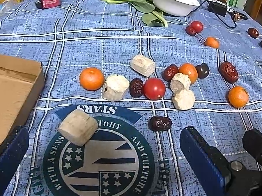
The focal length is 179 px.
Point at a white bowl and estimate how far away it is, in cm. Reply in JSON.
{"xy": [174, 3], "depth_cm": 40.0}
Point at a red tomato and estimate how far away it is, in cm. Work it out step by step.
Position in the image: (154, 88)
Opposite edges: (153, 77), (155, 100)
Size in pixels = sqrt((155 - 153)**2 + (100 - 77)**2) = 23 px
Real size ~ 3.0 cm
Distance = focal length * real size / size in pixels = 179 * 3.0 / 23 = 23.3 cm
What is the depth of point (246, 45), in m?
0.381
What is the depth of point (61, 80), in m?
0.255
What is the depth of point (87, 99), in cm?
23.3
